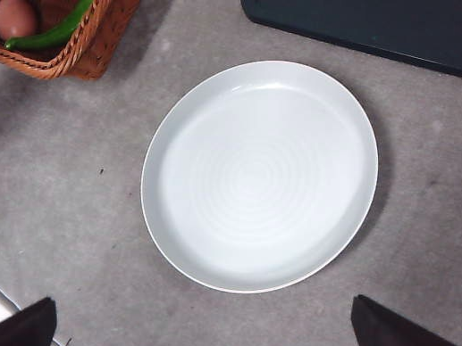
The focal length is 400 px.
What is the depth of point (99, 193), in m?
0.384
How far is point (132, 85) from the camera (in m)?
0.400
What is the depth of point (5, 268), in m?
0.406
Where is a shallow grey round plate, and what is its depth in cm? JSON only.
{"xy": [258, 174], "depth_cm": 32.0}
